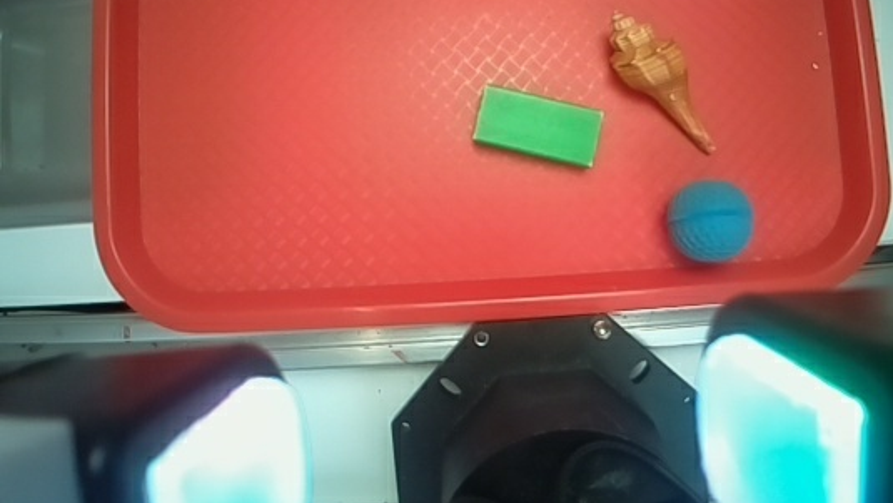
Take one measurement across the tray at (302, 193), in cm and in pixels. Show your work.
Physical size ~ 40.7 cm
Opposite edges: (94, 53), (873, 53)
Size in pixels = 873 - 94 = 779 px
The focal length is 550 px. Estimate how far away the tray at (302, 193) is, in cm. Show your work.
Depth = focal length * physical size / size in pixels = 550 * 40.7 / 779 = 28.7 cm
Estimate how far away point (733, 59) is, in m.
0.29
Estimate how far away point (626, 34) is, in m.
0.27
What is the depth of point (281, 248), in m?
0.28
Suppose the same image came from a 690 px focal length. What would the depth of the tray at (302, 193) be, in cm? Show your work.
Depth = focal length * physical size / size in pixels = 690 * 40.7 / 779 = 36.1 cm
